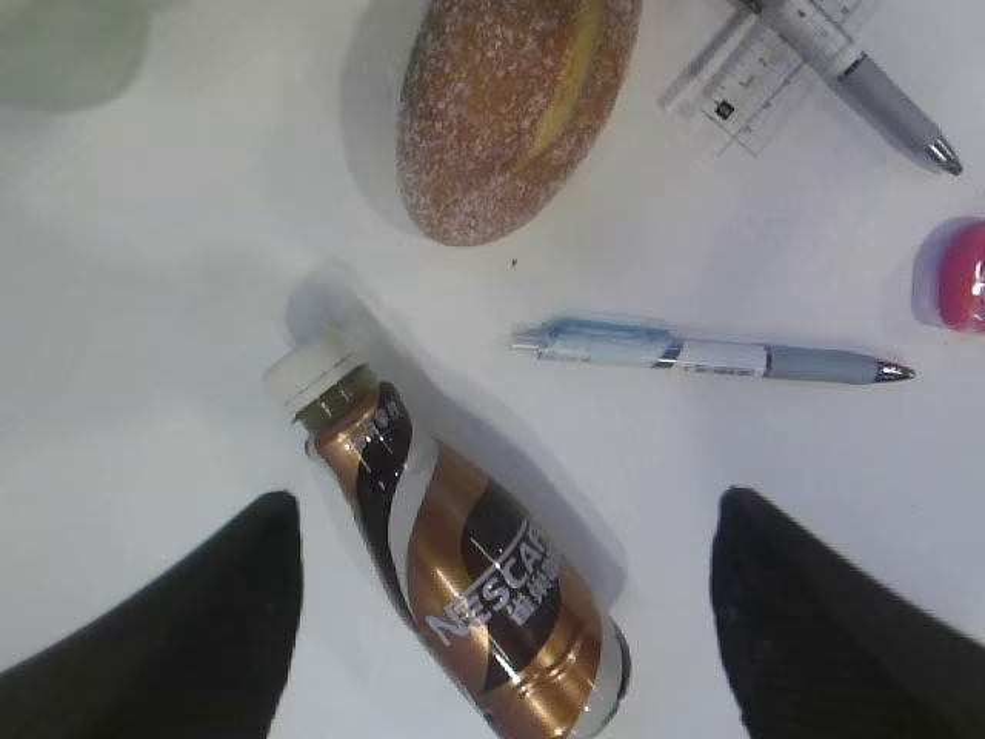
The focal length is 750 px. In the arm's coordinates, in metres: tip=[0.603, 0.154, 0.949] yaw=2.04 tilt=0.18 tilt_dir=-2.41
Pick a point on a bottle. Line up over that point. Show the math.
Bottle: at (473, 576)
Spot straight below the gripper: (523, 344)
Error right in the image ≈ -0.014 m
Error up in the image ≈ -0.067 m
Image right, in the arm's axes = (cos(yaw), sin(yaw)) = (cos(2.04), sin(2.04)) = (-0.452, 0.892)
Image up, in the arm's axes = (-sin(yaw), cos(yaw)) = (-0.892, -0.452)
Move = error right × image right + error up × image up = -0.014 × (-0.452, 0.892) + (-0.067) × (-0.892, -0.452) = (0.066, 0.018) m
New position = tip + move = (0.603, 0.154) + (0.066, 0.018) = (0.669, 0.172) m
Length of the move = √(0.066² + 0.018²) = 0.068 m
Already lined up (within 0.02 m)? 0.068 ≥ 0.02, so no
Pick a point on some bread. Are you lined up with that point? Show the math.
Bread: at (511, 85)
Spot straight below the gripper: (523, 344)
Error right in the image ≈ -0.004 m
Error up in the image ≈ 0.086 m
Image right, in the arm's axes = (cos(yaw), sin(yaw)) = (cos(2.04), sin(2.04)) = (-0.452, 0.892)
Image up, in the arm's axes = (-sin(yaw), cos(yaw)) = (-0.892, -0.452)
Move = error right × image right + error up × image up = -0.004 × (-0.452, 0.892) + 0.086 × (-0.892, -0.452) = (-0.075, -0.042) m
New position = tip + move = (0.603, 0.154) + (-0.075, -0.042) = (0.528, 0.112) m
Length of the move = √((-0.075)² + (-0.042)²) = 0.086 m
Lined up (within 0.02 m)? 0.086 ≥ 0.02, so no
